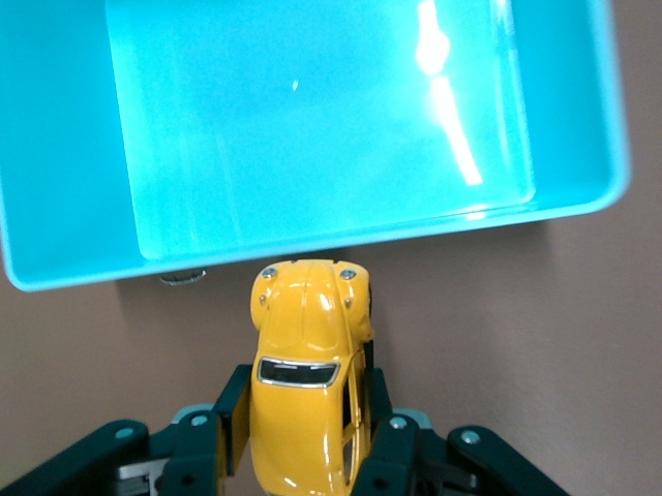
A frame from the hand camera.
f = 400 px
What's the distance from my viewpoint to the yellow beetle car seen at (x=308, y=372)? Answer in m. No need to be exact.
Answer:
0.14 meters
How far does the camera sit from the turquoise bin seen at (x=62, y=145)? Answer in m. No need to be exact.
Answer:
0.27 meters
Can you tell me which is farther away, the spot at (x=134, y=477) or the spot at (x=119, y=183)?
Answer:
The spot at (x=119, y=183)
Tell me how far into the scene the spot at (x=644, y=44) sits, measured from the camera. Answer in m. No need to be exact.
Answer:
0.24 meters
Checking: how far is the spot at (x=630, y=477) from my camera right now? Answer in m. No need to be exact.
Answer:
0.25 meters
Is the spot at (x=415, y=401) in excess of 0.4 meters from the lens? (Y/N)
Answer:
N
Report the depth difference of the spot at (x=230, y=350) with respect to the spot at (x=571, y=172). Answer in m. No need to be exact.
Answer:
0.11 meters
